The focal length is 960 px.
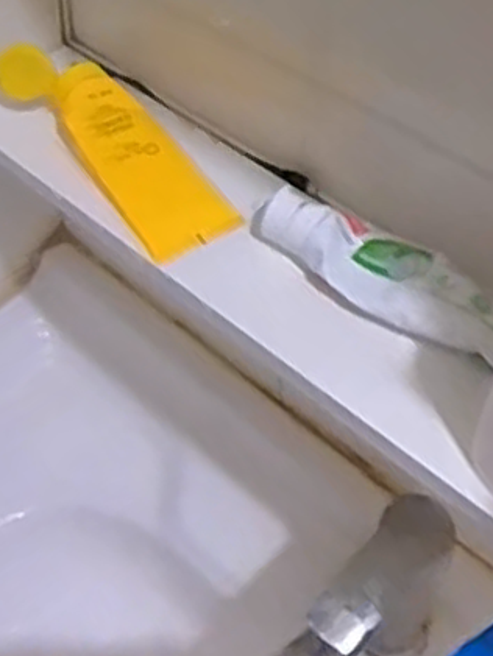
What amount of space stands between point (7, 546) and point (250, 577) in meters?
0.202

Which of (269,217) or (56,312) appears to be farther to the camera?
(56,312)

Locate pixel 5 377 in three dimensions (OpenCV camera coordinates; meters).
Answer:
(-0.220, 0.047, 0.884)

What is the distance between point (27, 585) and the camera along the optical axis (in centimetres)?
81.3

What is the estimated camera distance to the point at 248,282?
0.565 m

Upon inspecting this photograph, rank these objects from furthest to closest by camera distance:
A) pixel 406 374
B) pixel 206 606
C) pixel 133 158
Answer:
pixel 206 606 > pixel 133 158 > pixel 406 374

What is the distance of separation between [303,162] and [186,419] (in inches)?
13.73

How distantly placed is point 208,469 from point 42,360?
7.12 inches

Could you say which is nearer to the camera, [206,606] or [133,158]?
[133,158]

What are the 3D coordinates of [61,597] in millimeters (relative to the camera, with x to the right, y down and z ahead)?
(-150, 213, 810)

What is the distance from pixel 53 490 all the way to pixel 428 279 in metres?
0.448

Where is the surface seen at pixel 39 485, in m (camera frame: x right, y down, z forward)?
(-0.180, 0.135, 0.857)

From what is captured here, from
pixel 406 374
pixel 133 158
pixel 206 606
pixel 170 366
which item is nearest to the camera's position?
pixel 406 374

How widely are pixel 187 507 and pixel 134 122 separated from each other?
1.222 ft

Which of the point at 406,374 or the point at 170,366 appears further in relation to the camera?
the point at 170,366

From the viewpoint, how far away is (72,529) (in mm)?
842

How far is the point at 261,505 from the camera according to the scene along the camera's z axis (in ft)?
2.741

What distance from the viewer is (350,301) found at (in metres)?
0.538

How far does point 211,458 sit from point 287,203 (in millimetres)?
363

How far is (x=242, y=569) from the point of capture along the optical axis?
0.802 metres

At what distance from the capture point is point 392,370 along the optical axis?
1.763ft

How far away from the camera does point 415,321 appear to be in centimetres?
52.4

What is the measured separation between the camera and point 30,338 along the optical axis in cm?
90.4
